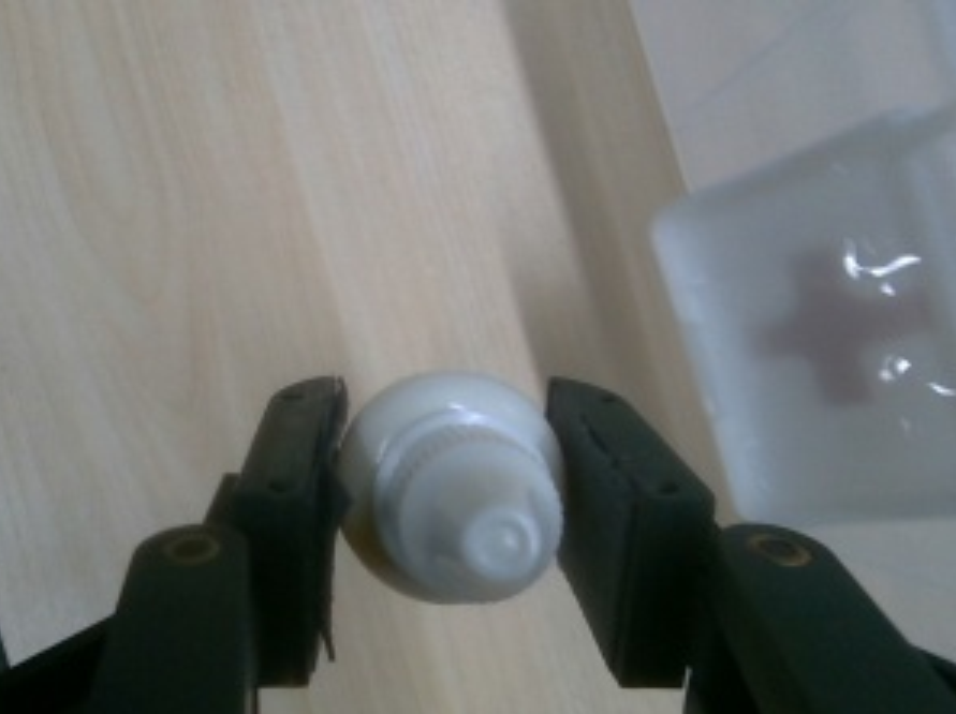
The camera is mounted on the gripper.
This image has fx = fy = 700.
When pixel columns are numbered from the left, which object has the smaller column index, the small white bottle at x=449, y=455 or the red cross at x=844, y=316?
The small white bottle
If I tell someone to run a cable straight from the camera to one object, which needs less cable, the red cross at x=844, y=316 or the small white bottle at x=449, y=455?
The small white bottle
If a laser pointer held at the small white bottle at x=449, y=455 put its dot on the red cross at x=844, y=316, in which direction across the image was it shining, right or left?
Right
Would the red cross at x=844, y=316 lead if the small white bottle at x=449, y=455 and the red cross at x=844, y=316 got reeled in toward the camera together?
No
